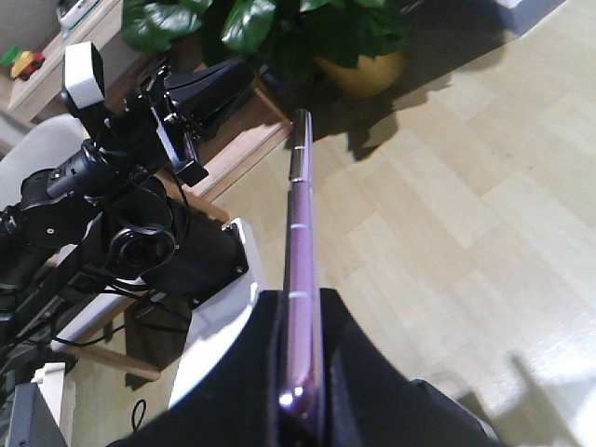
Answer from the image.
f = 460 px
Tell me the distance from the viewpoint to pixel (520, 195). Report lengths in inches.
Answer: 49.4in
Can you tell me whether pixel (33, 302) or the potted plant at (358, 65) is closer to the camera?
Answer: pixel (33, 302)
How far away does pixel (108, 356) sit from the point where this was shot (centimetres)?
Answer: 157.7cm
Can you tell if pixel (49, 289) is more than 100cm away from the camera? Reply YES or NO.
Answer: NO
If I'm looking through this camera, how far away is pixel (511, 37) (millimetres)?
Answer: 1526mm
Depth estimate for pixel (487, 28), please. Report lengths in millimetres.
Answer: 1604mm
